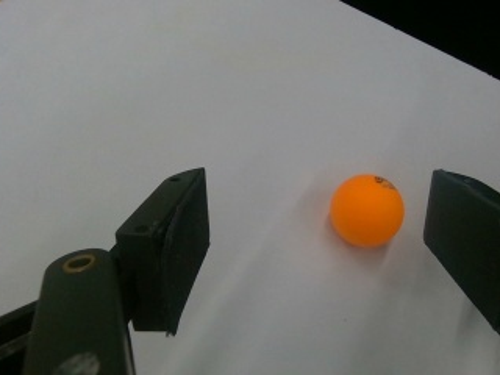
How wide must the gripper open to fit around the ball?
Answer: Best guess: 0.038 m.
